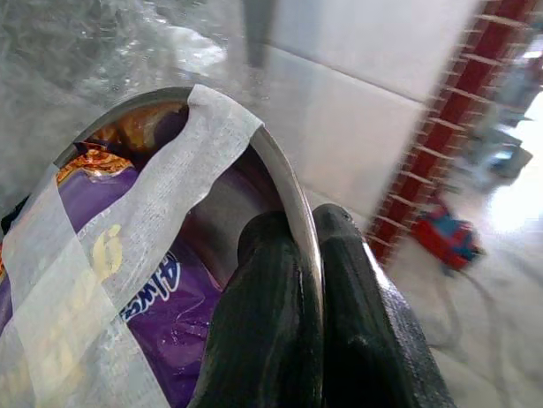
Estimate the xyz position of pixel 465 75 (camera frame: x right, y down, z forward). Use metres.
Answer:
(0.289, -0.191, 0.522)

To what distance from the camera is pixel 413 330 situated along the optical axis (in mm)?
61

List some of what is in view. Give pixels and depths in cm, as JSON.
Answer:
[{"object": "purple snack packet", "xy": [156, 287], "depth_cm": 10.1}]

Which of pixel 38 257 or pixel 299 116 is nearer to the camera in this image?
pixel 38 257

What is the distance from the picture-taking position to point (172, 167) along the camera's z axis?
10.6 cm

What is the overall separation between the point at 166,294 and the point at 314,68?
23.85 inches

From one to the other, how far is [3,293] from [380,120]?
0.60 m

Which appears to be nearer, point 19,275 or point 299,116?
point 19,275

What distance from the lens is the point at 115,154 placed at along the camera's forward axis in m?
0.15

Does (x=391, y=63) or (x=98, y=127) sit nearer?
(x=98, y=127)

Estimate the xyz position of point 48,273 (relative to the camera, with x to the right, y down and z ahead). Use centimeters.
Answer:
(-7.2, 2.2, 11.3)

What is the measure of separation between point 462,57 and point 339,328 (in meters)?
0.58

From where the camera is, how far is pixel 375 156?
0.64 meters

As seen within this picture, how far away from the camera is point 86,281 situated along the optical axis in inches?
4.10

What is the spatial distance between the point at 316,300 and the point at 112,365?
59 millimetres

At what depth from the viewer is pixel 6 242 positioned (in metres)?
0.14

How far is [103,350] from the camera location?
9.3 centimetres

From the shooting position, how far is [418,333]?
61 mm
